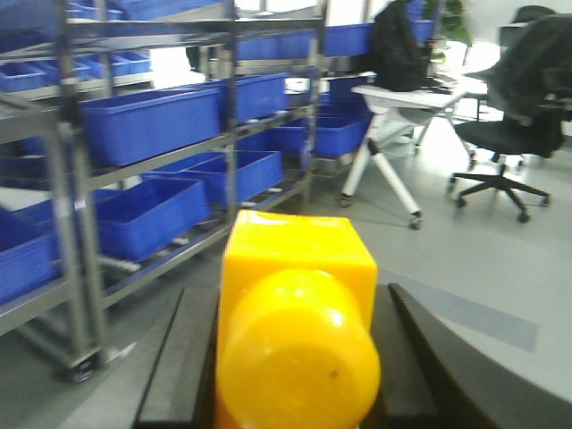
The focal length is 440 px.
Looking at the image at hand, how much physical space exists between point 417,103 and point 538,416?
2265mm

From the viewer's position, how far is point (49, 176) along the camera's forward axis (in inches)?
44.39

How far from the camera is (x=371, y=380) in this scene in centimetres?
7.3

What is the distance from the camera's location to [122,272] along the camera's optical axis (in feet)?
5.12

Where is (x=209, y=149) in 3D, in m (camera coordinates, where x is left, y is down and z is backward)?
(0.266, -0.182, -1.580)

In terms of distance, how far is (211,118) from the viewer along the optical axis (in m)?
1.57

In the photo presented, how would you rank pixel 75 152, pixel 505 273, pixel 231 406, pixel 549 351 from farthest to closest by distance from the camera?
1. pixel 505 273
2. pixel 549 351
3. pixel 75 152
4. pixel 231 406

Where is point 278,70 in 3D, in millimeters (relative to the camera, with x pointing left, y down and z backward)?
(31, -708, -2404)

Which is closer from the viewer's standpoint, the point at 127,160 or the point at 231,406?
the point at 231,406

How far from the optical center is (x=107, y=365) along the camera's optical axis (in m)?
1.47

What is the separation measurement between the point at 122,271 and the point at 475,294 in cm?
147.5

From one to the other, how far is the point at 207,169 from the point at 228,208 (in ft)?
1.14

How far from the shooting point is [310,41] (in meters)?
2.29

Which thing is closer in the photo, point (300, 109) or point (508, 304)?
point (508, 304)

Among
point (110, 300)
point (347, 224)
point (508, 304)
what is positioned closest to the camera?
point (347, 224)

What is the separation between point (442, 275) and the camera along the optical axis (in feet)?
6.82

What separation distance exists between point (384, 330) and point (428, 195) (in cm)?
299.5

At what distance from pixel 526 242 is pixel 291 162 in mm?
1346

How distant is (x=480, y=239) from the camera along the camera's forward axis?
2426 millimetres

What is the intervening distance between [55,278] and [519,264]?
80.27 inches

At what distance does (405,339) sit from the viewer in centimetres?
9.1

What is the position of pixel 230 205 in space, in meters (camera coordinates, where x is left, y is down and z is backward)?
(0.224, 0.019, -1.837)

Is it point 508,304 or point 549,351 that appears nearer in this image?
point 549,351
